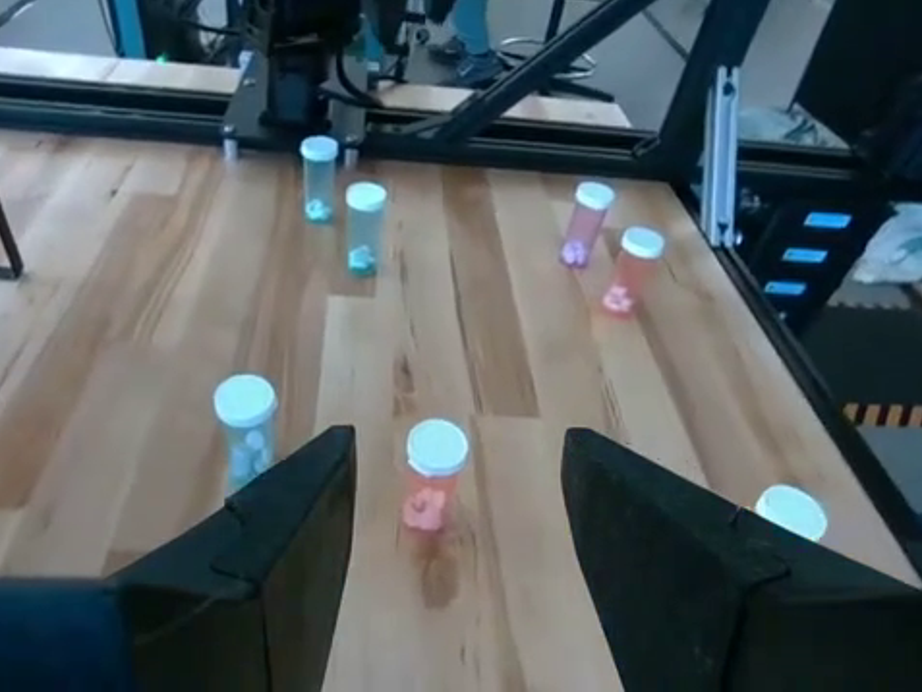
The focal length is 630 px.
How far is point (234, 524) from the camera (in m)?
0.069
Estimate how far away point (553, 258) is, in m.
0.490
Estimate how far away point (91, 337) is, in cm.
38.0
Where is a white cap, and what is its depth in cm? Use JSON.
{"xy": [437, 447], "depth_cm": 27.2}
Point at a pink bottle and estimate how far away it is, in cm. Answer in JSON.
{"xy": [596, 196], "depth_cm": 44.6}
